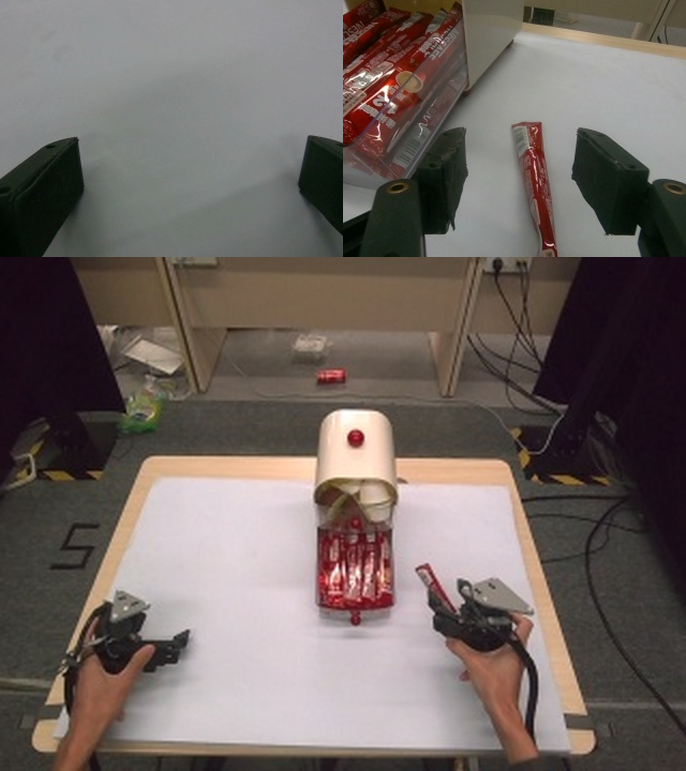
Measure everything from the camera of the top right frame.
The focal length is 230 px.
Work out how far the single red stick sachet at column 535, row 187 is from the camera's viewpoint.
0.144 m

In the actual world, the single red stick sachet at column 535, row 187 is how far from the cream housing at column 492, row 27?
0.162 m

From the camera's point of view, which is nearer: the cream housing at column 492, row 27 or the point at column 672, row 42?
the cream housing at column 492, row 27

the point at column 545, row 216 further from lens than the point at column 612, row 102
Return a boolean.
false

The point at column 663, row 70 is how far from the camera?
0.301 m

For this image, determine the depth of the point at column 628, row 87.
0.269 m

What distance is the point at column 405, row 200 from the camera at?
0.061 m

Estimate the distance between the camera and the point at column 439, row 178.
0.072 m

